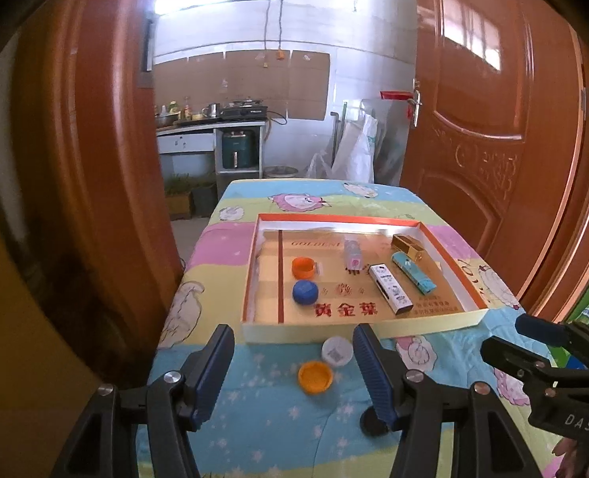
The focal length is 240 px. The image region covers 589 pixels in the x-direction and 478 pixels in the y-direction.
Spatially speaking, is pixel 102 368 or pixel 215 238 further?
pixel 215 238

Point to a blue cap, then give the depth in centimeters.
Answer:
(305, 293), 26.8 centimeters

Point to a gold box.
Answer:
(408, 246)

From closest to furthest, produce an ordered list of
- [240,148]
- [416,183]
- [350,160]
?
[416,183], [350,160], [240,148]

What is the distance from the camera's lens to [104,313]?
0.16 m

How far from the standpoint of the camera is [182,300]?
10.21 inches

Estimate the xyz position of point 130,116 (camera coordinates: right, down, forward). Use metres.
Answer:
(-0.148, -0.117, 0.164)

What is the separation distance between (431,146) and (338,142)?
1.25 m

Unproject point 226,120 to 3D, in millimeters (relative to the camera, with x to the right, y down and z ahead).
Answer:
(-467, -835, 1504)

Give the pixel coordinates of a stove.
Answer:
(248, 112)

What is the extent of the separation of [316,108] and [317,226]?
191.2 cm

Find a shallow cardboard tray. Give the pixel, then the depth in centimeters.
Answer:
(337,328), 21.5 centimeters

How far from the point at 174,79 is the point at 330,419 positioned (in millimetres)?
2454

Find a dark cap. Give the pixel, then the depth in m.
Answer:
(373, 423), 0.147 m

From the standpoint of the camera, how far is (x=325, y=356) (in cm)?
20.5

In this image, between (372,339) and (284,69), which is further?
(284,69)

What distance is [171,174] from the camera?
1.85 m

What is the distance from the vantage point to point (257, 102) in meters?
1.55

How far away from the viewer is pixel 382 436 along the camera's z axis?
0.14m

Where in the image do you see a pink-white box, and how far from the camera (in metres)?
(352, 255), 0.311 metres

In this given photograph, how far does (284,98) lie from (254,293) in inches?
80.60

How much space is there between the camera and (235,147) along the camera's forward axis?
1.68 meters

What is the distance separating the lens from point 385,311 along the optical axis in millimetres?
266
